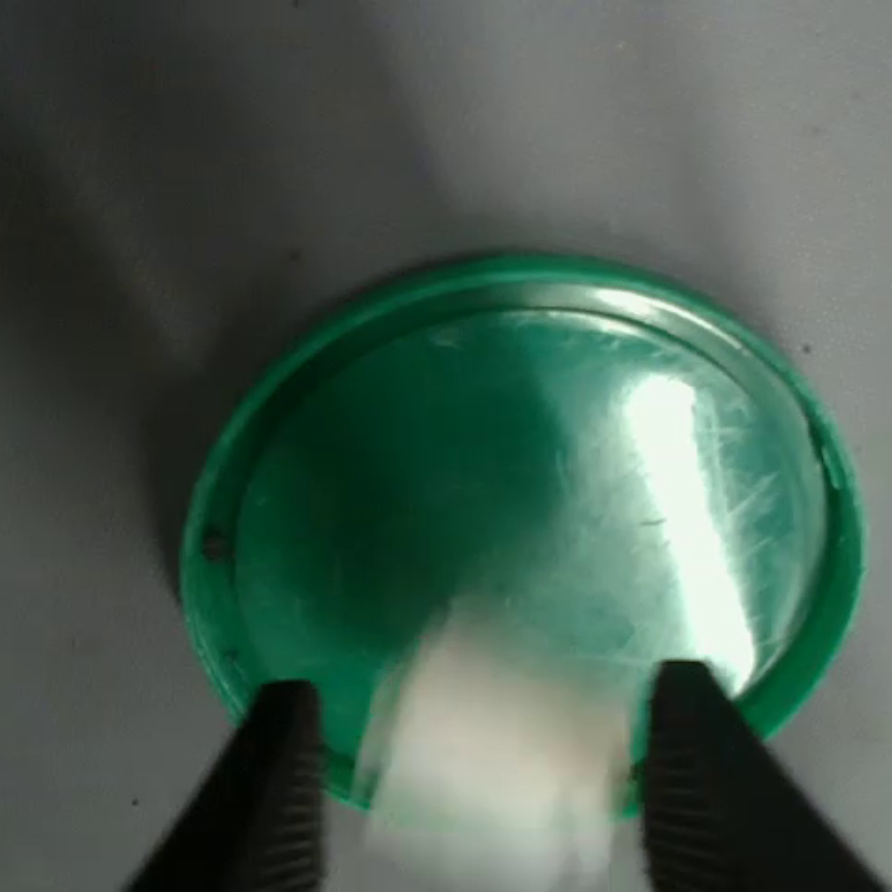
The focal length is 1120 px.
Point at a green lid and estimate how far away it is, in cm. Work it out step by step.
Pixel: (550, 441)
Edge pixels: (183, 573), (846, 457)
Size in pixels = √((846 - 183)² + (573 - 457)²) = 673 px
Physical size ≈ 8.5 cm
Distance = focal length · physical size / size in pixels = 1120 · 8.5 / 673 = 14.1 cm
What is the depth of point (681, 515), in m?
0.144
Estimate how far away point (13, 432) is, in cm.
13.8
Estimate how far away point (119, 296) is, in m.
0.131
